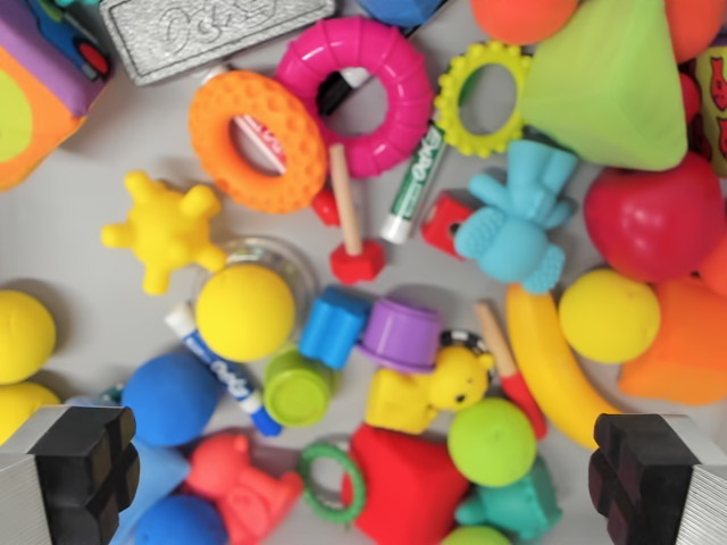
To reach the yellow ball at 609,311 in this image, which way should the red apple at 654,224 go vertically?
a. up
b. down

b. down

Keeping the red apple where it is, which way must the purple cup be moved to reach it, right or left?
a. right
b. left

a. right

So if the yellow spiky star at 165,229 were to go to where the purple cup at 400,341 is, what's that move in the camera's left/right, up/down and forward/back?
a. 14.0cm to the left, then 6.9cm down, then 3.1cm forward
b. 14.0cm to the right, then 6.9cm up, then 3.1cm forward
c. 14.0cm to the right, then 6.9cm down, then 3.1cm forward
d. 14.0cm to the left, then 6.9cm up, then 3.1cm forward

c. 14.0cm to the right, then 6.9cm down, then 3.1cm forward

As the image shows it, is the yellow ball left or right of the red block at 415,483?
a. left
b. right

b. right

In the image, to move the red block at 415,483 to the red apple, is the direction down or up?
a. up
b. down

a. up

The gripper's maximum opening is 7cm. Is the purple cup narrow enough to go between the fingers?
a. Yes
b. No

a. Yes

